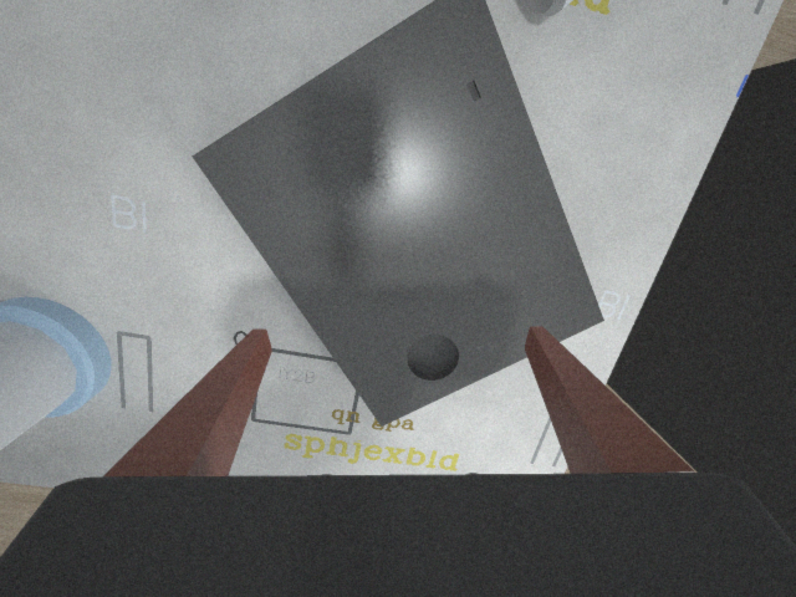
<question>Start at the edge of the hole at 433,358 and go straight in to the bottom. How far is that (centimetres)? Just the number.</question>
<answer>0.9</answer>
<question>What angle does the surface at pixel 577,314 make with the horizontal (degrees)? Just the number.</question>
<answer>0</answer>
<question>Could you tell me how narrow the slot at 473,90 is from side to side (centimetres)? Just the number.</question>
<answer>0.5</answer>
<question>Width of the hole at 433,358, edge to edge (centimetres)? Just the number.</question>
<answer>3.6</answer>
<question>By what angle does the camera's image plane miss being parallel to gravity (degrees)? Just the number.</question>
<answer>70</answer>
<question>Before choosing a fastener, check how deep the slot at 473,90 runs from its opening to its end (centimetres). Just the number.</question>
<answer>0.3</answer>
